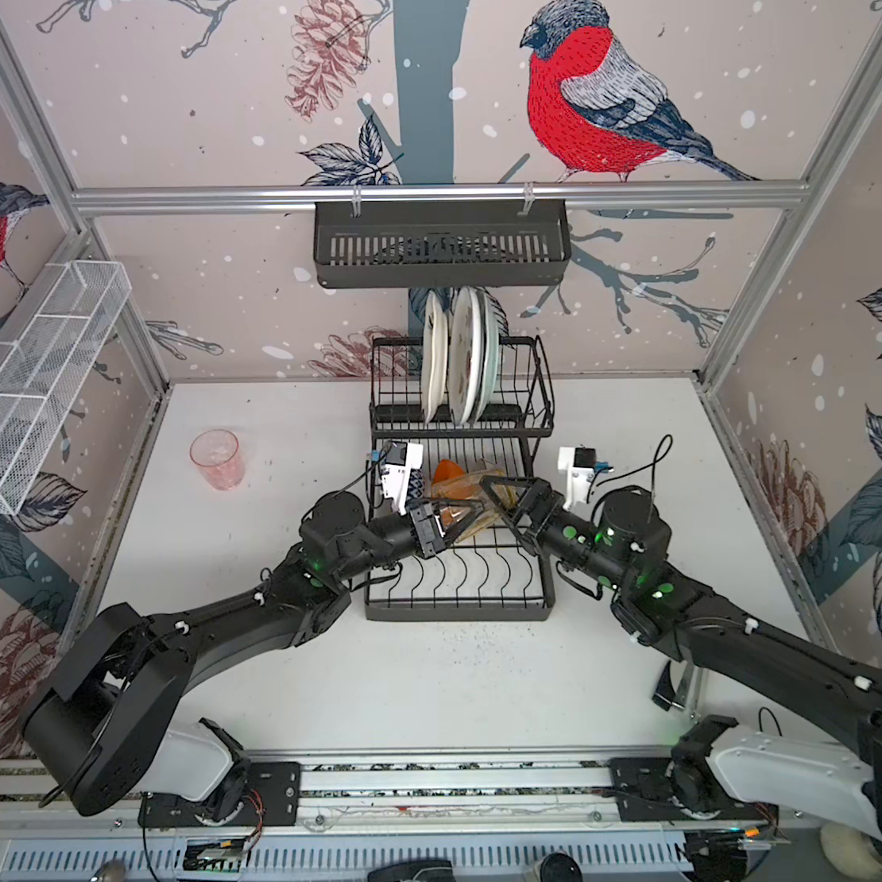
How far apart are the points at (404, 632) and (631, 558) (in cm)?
40.4
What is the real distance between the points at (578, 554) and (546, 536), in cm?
4.2
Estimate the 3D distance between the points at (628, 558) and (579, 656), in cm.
31.6
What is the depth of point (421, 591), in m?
0.926
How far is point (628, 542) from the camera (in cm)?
60.3
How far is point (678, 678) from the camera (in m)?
0.816
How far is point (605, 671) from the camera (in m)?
0.856
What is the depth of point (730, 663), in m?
0.546
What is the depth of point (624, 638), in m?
0.881
